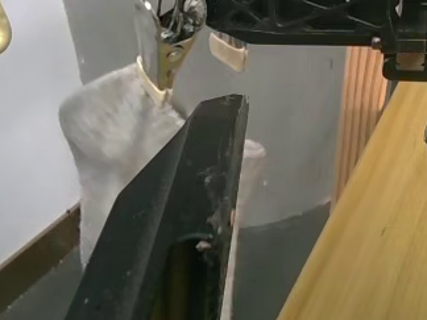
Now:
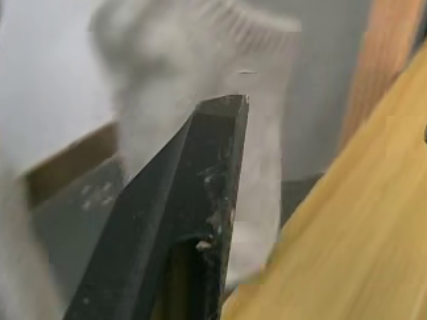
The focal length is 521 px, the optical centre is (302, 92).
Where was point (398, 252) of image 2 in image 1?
[407, 295]
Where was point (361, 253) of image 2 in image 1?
[371, 302]
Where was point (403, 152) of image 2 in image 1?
[398, 189]
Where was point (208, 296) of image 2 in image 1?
on the gripper
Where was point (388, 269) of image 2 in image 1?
[400, 315]
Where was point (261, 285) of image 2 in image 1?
out of view
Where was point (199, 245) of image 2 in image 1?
on the gripper
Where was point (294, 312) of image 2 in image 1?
out of view
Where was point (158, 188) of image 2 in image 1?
on the gripper
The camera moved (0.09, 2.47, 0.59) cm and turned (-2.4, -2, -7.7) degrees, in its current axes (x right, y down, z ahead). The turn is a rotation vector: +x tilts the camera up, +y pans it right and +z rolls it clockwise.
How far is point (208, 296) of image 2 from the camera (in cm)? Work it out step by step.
Same point in image 1: it moves with the camera, so can't triangulate
Depth: about 6.5 cm
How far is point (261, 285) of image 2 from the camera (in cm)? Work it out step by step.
Same point in image 1: out of view, so can't triangulate
Depth: about 31.5 cm
